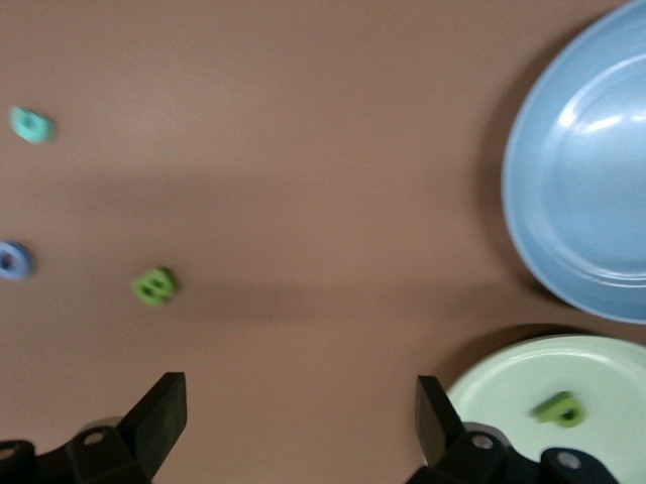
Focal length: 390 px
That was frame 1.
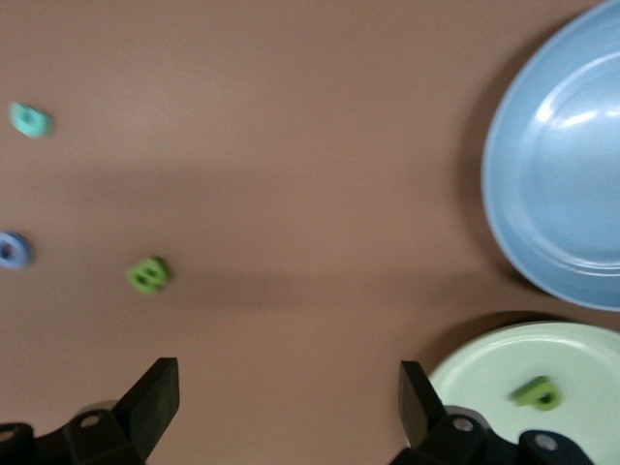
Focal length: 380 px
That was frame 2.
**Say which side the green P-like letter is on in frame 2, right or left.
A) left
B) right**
B

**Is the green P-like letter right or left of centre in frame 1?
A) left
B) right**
B

